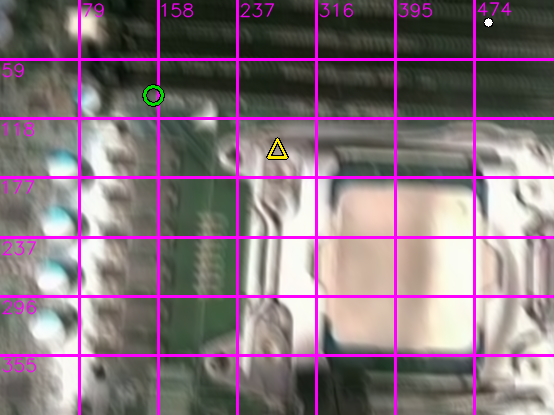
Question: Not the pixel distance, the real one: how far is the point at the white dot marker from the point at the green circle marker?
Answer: About 3.8 inches.

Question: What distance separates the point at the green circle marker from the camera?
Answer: Estimated at 7.4 inches.

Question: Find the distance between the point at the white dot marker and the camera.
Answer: Approximately 7.3 inches.

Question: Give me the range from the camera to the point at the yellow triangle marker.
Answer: About 7.2 inches.

